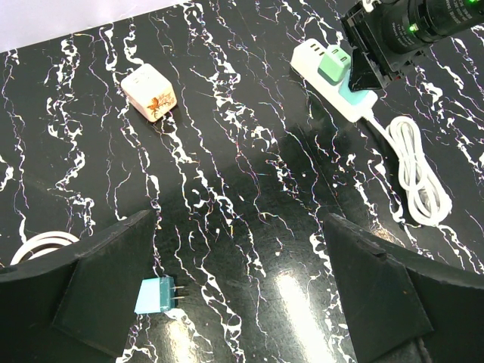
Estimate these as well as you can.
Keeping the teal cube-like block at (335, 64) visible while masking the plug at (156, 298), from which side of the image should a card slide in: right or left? Left
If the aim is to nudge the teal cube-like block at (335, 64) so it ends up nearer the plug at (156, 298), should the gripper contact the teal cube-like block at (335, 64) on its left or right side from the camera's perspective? Right
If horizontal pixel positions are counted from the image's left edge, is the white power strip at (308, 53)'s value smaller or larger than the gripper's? Larger
